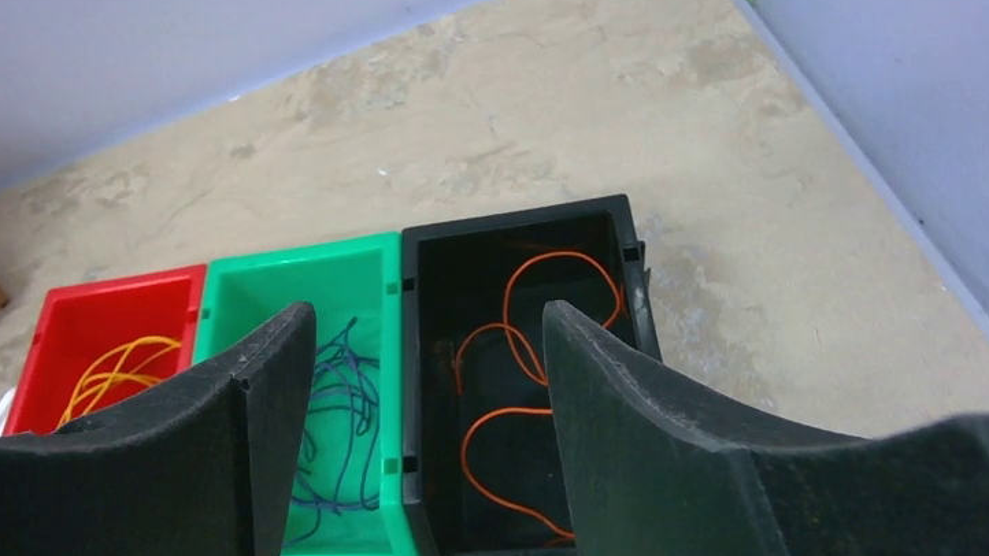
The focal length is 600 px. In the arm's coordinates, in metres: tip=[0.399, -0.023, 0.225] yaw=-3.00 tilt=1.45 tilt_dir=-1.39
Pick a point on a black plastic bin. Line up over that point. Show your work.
Black plastic bin: pixel (465, 255)
Going straight down, the gripper lands at: (545, 473)
Error right in the image ≈ -0.024 m
Error up in the image ≈ 0.103 m
Image right, in the arm's axes = (cos(yaw), sin(yaw)) = (cos(-3.00), sin(-3.00)) = (-0.990, -0.141)
Image up, in the arm's axes = (-sin(yaw), cos(yaw)) = (0.141, -0.990)
Move = error right × image right + error up × image up = -0.024 × (-0.990, -0.141) + 0.103 × (0.141, -0.990) = (0.038, -0.099) m
Target = tip + move = (0.399, -0.023) + (0.038, -0.099) = (0.437, -0.122) m
Distance to move = √(0.038² + (-0.099)²) = 0.106 m
Lined up to begin with (within 0.02 m)? 0.106 ≥ 0.02, so no
